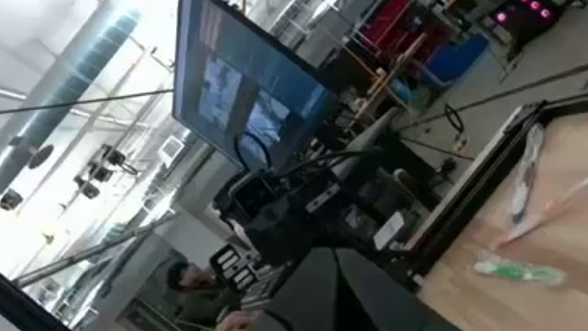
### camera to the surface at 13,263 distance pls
171.3 in.

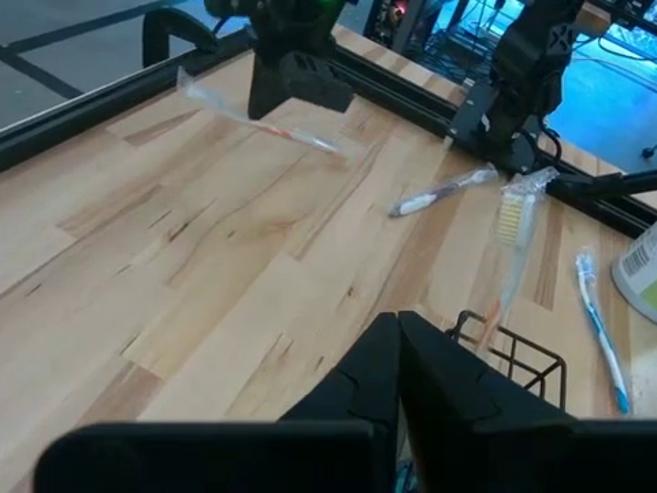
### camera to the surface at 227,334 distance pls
13.3 in.

